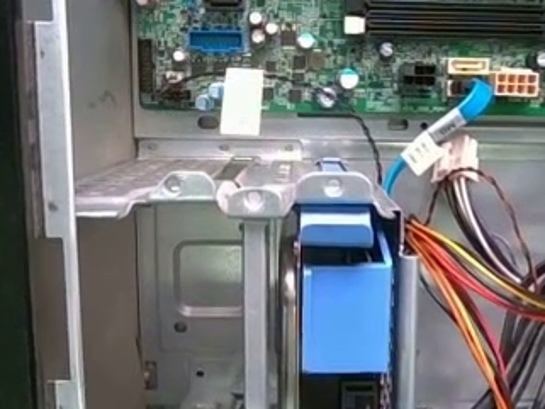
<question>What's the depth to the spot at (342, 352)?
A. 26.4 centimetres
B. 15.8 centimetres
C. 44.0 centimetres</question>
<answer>B</answer>
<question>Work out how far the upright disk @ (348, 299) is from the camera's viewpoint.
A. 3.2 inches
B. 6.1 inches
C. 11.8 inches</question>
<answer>B</answer>
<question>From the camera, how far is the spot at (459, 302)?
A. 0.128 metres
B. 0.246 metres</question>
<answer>B</answer>
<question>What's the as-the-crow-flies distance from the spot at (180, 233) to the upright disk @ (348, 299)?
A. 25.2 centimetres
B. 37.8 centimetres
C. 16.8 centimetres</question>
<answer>C</answer>
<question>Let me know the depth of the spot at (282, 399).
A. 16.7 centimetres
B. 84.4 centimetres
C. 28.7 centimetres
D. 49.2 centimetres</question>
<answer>A</answer>
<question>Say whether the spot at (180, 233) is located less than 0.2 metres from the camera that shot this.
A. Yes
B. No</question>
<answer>B</answer>
